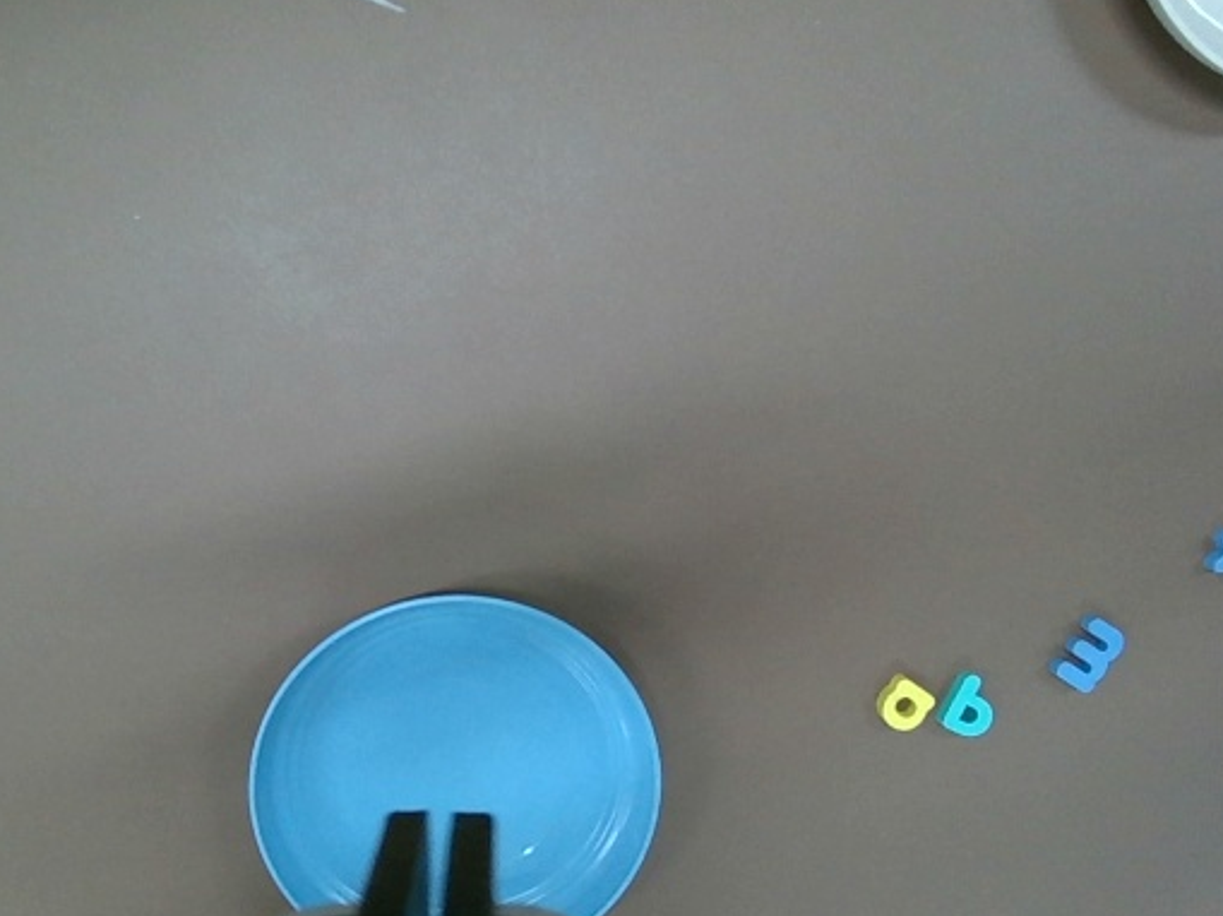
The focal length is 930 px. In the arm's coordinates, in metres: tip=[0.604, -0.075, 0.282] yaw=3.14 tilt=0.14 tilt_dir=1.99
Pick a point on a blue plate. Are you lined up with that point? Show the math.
Blue plate: pixel (455, 734)
Going straight down, the gripper lands at: (441, 518)
Error right in the picture ~ 0.003 m
Error up in the picture ~ -0.108 m
Picture right, in the arm's axes = (cos(yaw), sin(yaw)) = (cos(3.14), sin(3.14)) = (-1.000, 0.002)
Picture up, in the arm's axes = (-sin(yaw), cos(yaw)) = (-0.002, -1.000)
Move = error right * picture right + error up * picture up = 0.003 * (-1.000, 0.002) + (-0.108) * (-0.002, -1.000) = (-0.003, 0.108) m
Goal = tip + move = (0.604, -0.075) + (-0.003, 0.108) = (0.601, 0.033) m
Distance to move = sqrt((-0.003)**2 + 0.108**2) = 0.108 m
Lined up (within 0.02 m)? 0.108 >= 0.02, so no
